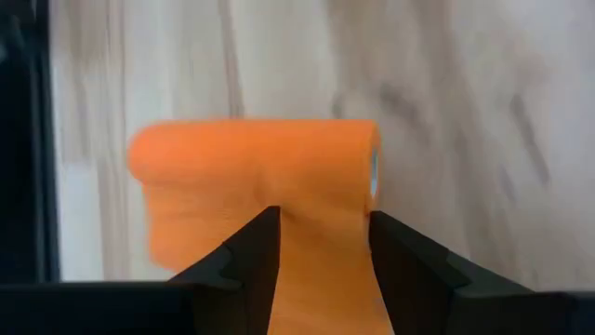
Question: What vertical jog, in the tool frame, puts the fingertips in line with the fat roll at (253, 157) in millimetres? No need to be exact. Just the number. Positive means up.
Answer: +20

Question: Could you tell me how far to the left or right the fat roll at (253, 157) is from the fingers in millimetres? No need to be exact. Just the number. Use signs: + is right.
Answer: -28

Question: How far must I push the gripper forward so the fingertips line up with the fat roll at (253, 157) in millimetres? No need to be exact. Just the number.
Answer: 11

